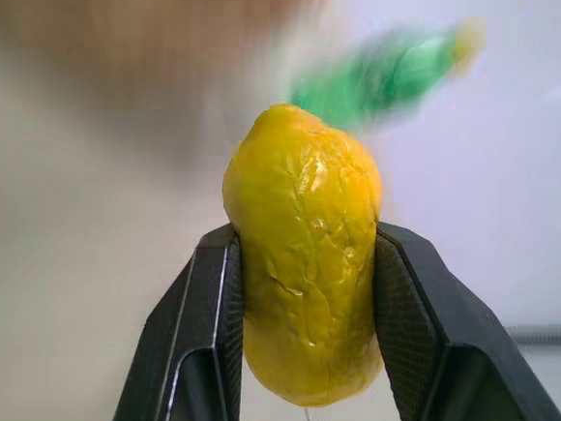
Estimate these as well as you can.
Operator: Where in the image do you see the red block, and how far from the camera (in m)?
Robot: No red block in view.
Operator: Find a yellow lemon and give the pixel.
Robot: <303, 299>
